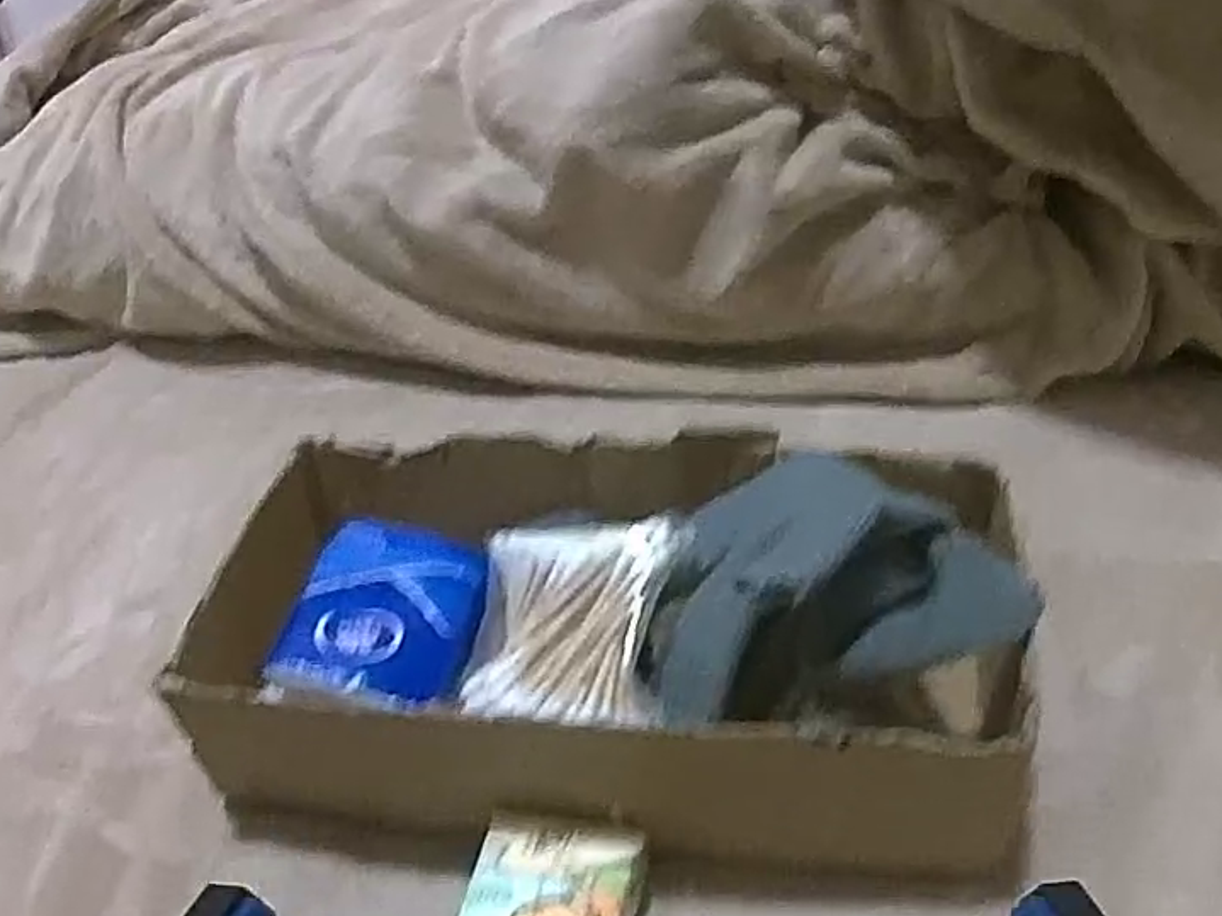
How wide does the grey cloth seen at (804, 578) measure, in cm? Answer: 8.7 cm, roughly.
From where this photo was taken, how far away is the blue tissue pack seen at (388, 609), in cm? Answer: Roughly 31.8 cm.
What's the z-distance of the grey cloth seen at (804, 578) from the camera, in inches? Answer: 10.2 in or so.
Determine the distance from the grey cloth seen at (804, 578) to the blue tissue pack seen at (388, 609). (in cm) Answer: Around 13.3 cm, point to point.
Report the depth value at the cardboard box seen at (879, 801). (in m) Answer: Estimated at 0.267 m.
